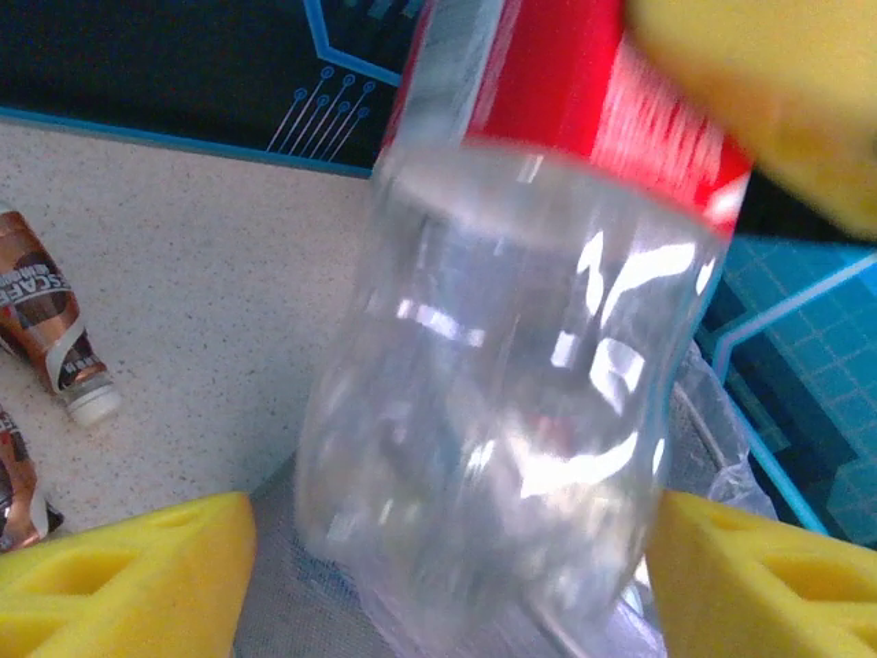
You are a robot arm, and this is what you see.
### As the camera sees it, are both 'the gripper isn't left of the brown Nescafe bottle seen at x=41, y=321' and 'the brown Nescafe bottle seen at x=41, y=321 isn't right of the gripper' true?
Yes

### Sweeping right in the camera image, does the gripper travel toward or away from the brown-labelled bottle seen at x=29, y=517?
Away from

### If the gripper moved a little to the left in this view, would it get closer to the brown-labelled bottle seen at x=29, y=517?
Yes

